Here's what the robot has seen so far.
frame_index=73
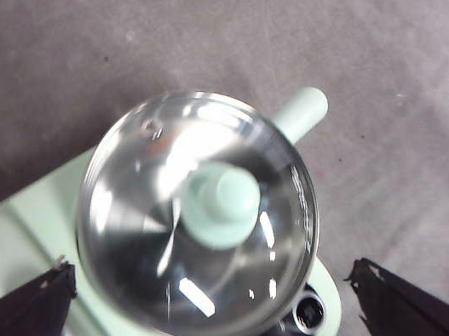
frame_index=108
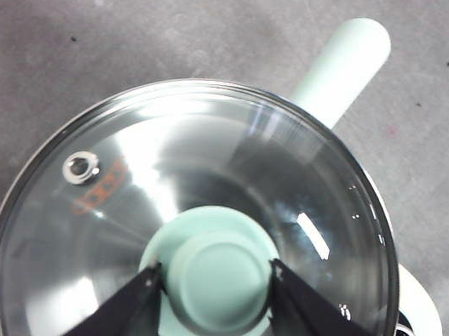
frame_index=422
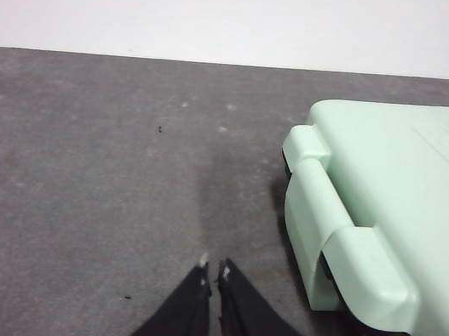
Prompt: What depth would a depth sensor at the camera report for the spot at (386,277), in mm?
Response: ~178 mm

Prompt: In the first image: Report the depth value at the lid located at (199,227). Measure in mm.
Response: ~217 mm

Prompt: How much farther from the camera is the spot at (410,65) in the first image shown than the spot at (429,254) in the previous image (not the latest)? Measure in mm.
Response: 261 mm

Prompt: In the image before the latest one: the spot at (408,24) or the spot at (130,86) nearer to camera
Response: The spot at (130,86)

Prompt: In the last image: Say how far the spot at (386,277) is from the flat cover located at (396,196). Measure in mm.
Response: ~58 mm

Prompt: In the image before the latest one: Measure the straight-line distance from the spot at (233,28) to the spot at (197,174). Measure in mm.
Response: ~218 mm

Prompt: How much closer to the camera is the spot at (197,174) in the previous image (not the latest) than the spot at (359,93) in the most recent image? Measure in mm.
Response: 482 mm

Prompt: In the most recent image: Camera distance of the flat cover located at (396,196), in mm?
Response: ~220 mm

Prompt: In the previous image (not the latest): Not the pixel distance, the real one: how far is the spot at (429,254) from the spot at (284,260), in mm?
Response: ~223 mm

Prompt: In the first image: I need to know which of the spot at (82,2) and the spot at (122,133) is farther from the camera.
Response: The spot at (82,2)

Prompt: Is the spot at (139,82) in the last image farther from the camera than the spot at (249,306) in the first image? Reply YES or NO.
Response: YES

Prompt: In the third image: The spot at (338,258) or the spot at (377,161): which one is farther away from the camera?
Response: The spot at (377,161)

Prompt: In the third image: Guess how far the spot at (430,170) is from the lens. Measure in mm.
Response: ~249 mm

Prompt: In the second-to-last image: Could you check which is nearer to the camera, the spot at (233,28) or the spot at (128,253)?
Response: The spot at (128,253)

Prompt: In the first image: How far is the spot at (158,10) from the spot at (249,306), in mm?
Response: ~350 mm

